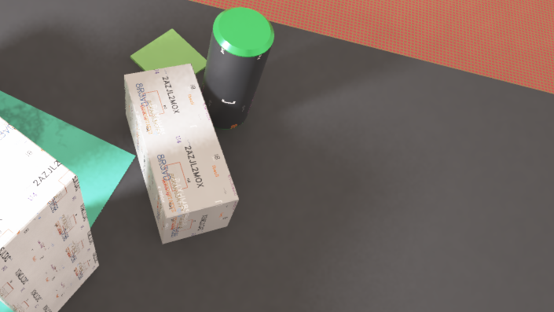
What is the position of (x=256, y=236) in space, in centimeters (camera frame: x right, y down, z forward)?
(-2.0, 7.7, 51.9)

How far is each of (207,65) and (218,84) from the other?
2.1cm

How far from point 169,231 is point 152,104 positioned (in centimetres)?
11.2

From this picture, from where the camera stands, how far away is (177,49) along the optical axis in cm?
59.0

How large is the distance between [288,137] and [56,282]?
27.5 cm

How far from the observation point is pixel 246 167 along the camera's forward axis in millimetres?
549

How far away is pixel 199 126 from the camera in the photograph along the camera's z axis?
1.562 ft

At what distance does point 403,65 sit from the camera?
65.7 cm

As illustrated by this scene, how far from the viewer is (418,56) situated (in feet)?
6.143

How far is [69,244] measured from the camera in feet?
1.201

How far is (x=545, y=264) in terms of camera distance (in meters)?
0.578

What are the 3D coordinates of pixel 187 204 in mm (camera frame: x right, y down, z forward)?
(-74, 40, 441)

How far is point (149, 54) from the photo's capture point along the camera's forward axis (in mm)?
578

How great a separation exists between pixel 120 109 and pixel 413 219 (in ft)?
1.057

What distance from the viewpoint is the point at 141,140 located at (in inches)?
18.61

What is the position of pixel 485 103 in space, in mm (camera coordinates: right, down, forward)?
(250, -63, 659)
